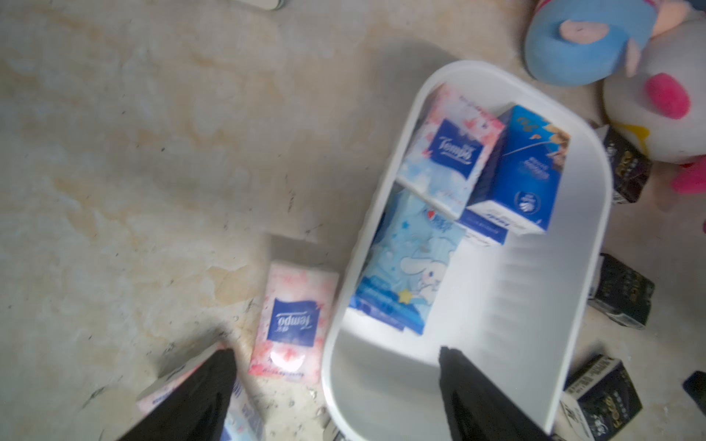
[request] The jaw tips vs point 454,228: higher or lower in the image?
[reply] lower
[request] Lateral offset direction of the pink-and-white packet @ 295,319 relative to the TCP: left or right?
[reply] left
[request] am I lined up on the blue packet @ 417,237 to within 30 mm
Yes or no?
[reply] no
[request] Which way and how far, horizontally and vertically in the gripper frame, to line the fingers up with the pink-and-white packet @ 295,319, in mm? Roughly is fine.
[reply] left: 33 mm, then down: 47 mm
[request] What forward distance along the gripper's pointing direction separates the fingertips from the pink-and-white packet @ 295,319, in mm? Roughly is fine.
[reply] 64 mm
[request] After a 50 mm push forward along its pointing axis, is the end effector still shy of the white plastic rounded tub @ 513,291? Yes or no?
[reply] yes
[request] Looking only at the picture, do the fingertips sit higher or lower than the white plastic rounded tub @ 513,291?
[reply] lower
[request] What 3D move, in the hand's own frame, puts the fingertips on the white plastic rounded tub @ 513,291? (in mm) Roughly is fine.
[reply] right: 152 mm, then down: 63 mm, then forward: 107 mm
